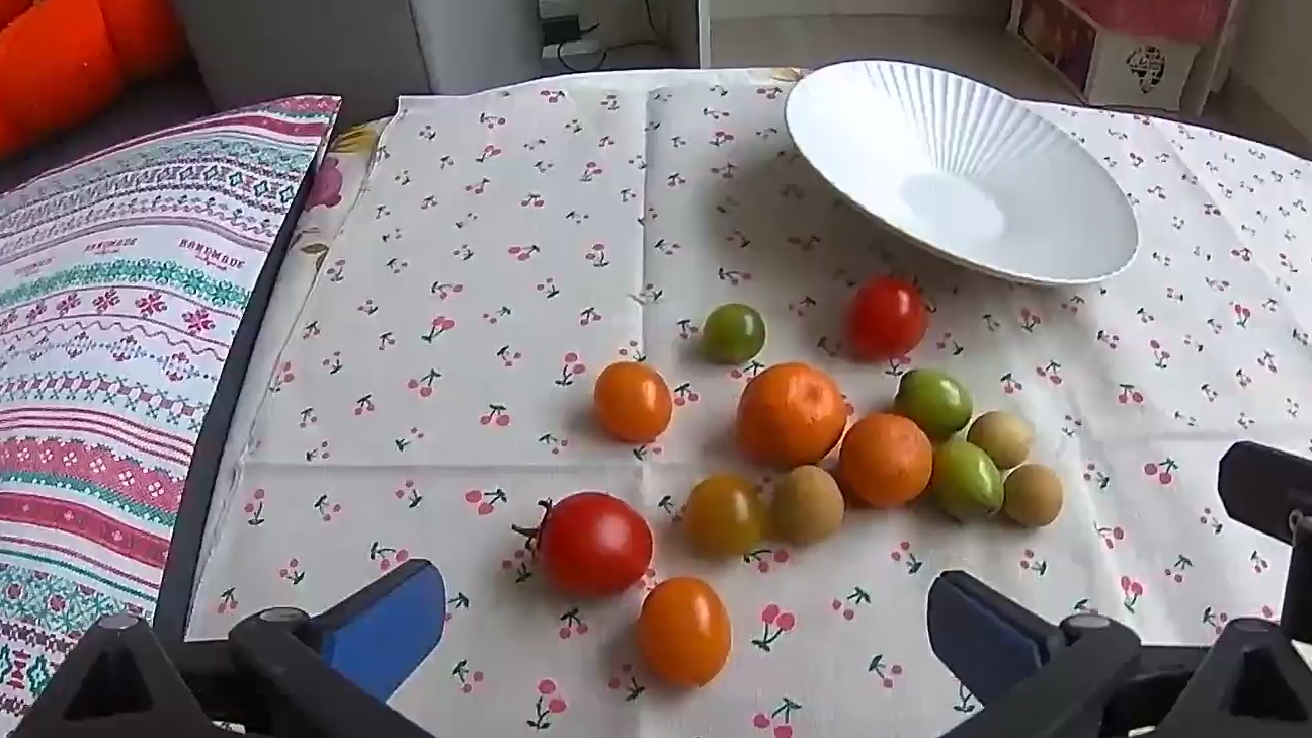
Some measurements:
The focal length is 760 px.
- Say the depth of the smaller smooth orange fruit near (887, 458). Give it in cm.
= 27.6
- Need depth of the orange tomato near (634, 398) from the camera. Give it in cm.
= 30.3
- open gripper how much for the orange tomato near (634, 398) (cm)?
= 3.1
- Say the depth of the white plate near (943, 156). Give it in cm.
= 42.5
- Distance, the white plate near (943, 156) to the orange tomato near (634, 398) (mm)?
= 260
